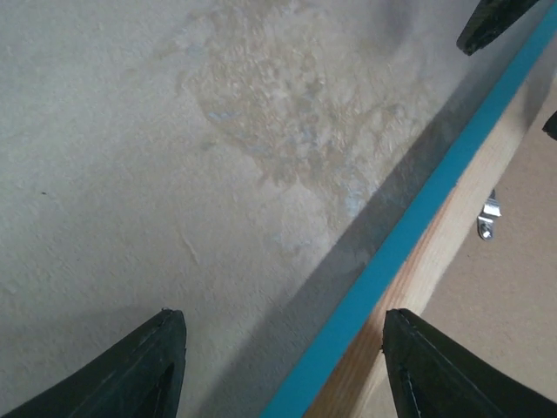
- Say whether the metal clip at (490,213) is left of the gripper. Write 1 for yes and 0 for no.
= 0
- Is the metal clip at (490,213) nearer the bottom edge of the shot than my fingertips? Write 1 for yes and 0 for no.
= 0
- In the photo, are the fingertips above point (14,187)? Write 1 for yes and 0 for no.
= 0
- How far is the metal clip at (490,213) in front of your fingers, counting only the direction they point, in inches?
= 2.2
